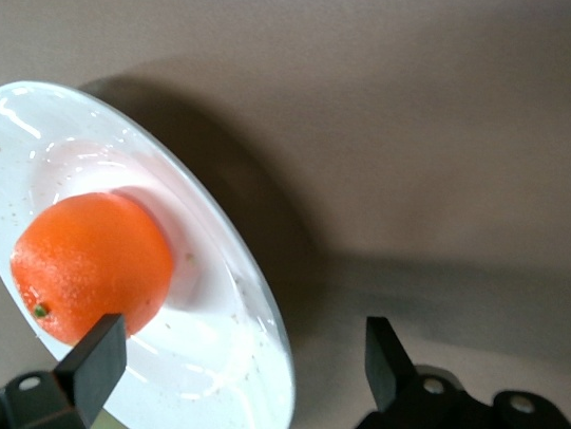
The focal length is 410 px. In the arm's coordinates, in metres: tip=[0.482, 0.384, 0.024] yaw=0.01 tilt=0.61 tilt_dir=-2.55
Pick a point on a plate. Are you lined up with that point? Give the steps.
Plate: at (211, 360)
Where the gripper would land, going straight down: (261, 310)
Error right in the image ≈ -0.043 m
Error up in the image ≈ -0.066 m
Image right, in the arm's axes = (cos(yaw), sin(yaw)) = (cos(0.01), sin(0.01)) = (1.000, 0.010)
Image up, in the arm's axes = (-sin(yaw), cos(yaw)) = (-0.010, 1.000)
Move = error right × image right + error up × image up = -0.043 × (1.000, 0.010) + (-0.066) × (-0.010, 1.000) = (-0.042, -0.066) m
New position = tip + move = (0.482, 0.384) + (-0.042, -0.066) = (0.440, 0.318) m
Distance to move = √((-0.042)² + (-0.066)²) = 0.078 m
Lined up (within 0.02 m)? 0.078 ≥ 0.02, so no
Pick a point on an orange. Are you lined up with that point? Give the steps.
Orange: at (91, 259)
Where the gripper would land, going straight down: (261, 310)
Error right in the image ≈ -0.068 m
Error up in the image ≈ 0.020 m
Image right, in the arm's axes = (cos(yaw), sin(yaw)) = (cos(0.01), sin(0.01)) = (1.000, 0.010)
Image up, in the arm's axes = (-sin(yaw), cos(yaw)) = (-0.010, 1.000)
Move = error right × image right + error up × image up = -0.068 × (1.000, 0.010) + 0.020 × (-0.010, 1.000) = (-0.068, 0.019) m
New position = tip + move = (0.482, 0.384) + (-0.068, 0.019) = (0.414, 0.403) m
Distance to move = √((-0.068)² + 0.019²) = 0.071 m
Lined up (within 0.02 m)? 0.071 ≥ 0.02, so no
